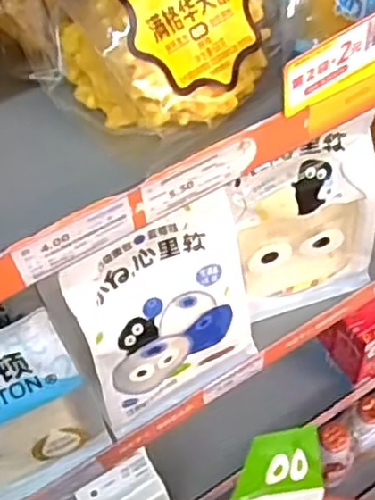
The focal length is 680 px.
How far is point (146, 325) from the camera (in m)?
0.411
